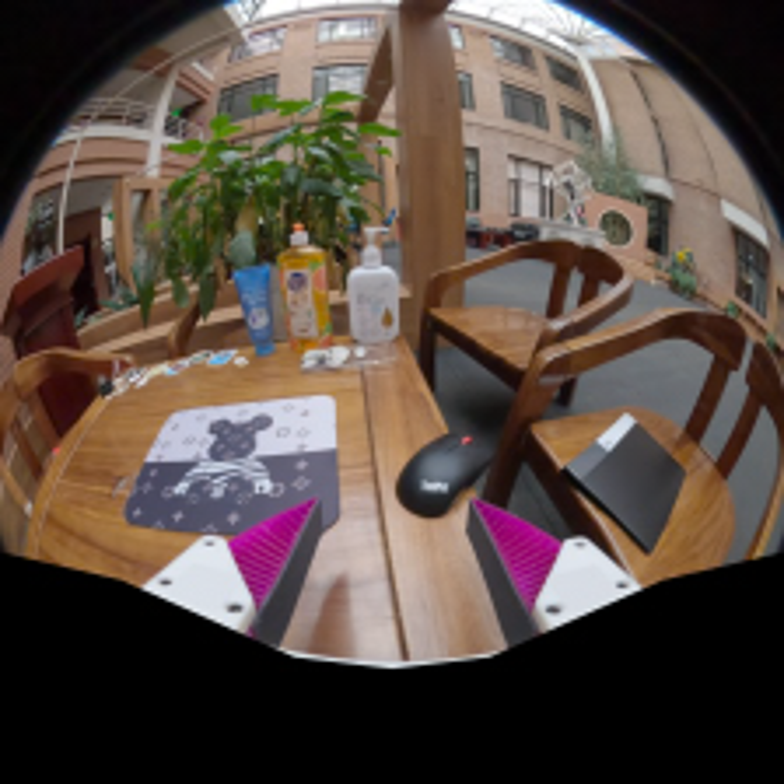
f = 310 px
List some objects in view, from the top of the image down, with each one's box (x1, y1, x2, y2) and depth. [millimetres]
yellow dish soap bottle: [276, 224, 332, 354]; 445 mm
white pump bottle: [346, 228, 399, 343]; 482 mm
wooden chair: [420, 242, 634, 388]; 948 mm
blue squeeze tube: [234, 262, 276, 357]; 459 mm
wooden chair: [168, 301, 200, 360]; 816 mm
bear print mouse pad: [126, 396, 340, 536]; 281 mm
black computer mouse: [396, 434, 494, 518]; 242 mm

